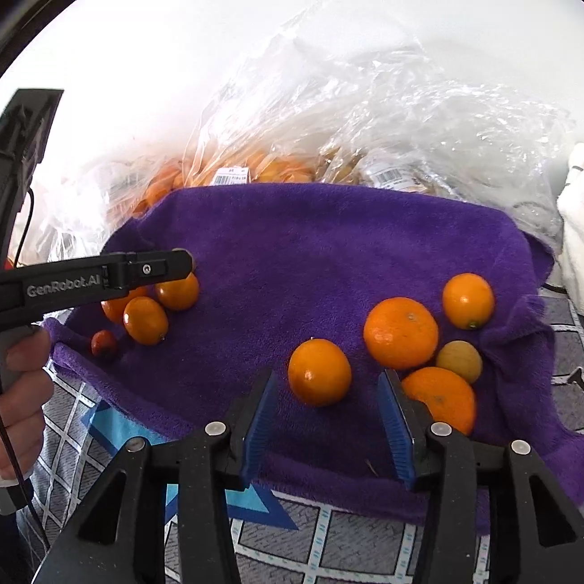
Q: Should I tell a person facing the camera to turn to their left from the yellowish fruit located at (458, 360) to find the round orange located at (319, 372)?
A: no
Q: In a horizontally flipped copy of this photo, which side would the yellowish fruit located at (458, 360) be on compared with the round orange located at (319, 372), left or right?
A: left
